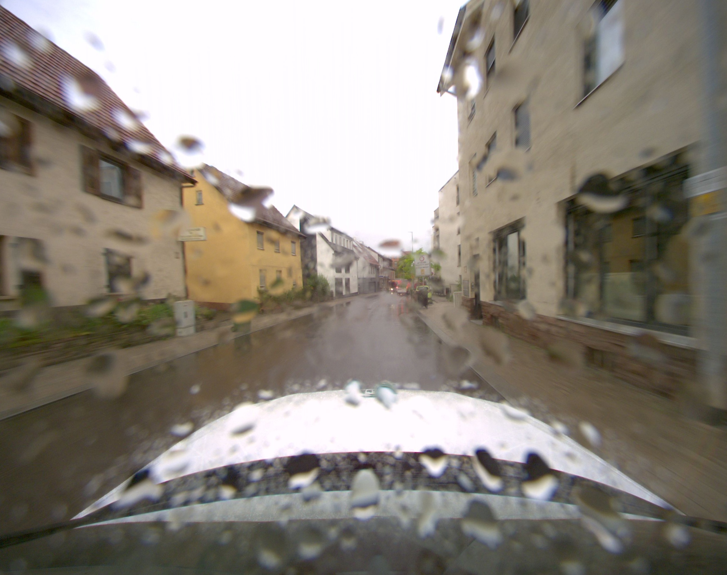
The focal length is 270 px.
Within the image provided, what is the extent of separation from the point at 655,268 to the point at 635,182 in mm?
1261

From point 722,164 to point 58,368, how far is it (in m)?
10.7

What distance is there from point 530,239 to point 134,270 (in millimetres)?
11472

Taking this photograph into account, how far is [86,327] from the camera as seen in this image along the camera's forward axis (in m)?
6.64

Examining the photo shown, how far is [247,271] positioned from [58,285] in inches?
384

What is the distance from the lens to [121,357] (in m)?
6.48

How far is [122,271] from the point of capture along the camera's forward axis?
8.20 metres

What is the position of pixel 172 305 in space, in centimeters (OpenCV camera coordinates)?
(-657, 66, 913)

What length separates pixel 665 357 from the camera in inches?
133

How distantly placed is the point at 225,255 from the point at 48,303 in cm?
1051

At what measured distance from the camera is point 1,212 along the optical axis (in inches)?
222

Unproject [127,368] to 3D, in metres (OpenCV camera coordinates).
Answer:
(-4.98, 1.68, 5.61)

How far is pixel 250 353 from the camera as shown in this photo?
1011 cm

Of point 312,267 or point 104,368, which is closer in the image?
point 104,368

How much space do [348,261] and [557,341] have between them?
34025 mm

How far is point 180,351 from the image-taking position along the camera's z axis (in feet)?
23.4

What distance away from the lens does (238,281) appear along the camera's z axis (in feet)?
53.9

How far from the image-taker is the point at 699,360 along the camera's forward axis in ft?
9.22

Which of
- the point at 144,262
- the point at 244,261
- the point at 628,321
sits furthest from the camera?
the point at 244,261

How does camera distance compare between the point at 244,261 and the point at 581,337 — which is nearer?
the point at 581,337

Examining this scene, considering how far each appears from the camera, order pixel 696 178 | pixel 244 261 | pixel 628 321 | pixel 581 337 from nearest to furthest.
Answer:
pixel 696 178
pixel 628 321
pixel 581 337
pixel 244 261

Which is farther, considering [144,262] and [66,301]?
[144,262]

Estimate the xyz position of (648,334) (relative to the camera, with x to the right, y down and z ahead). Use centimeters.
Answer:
(395, 67, 383)
